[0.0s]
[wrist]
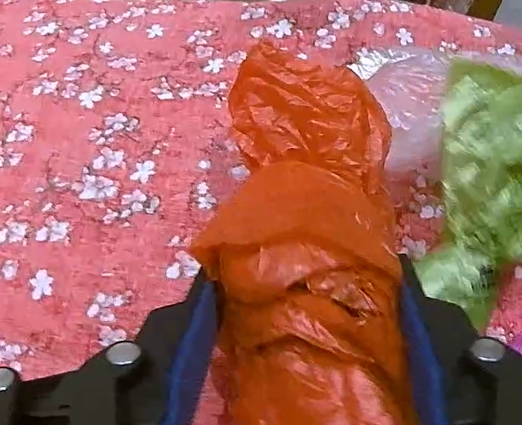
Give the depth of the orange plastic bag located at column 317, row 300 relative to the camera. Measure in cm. 10.1
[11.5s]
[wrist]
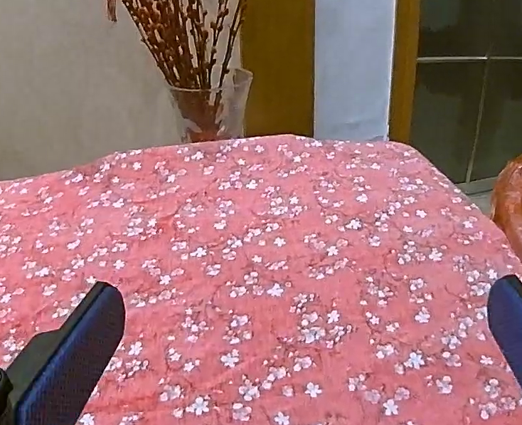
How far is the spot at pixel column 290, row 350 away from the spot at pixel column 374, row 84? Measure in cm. 87.2
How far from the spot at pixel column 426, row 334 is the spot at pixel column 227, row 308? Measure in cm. 13.4
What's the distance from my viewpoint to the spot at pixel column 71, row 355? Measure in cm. 8.7
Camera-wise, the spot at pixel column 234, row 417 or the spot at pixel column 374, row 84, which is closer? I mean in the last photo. spot at pixel column 234, row 417
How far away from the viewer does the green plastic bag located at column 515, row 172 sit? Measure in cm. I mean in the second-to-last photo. 12.7
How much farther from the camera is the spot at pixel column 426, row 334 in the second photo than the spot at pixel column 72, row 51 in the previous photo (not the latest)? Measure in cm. 6.1
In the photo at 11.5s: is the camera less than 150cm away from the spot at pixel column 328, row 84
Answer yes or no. yes
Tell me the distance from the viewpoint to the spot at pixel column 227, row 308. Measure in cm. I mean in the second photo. 29.8
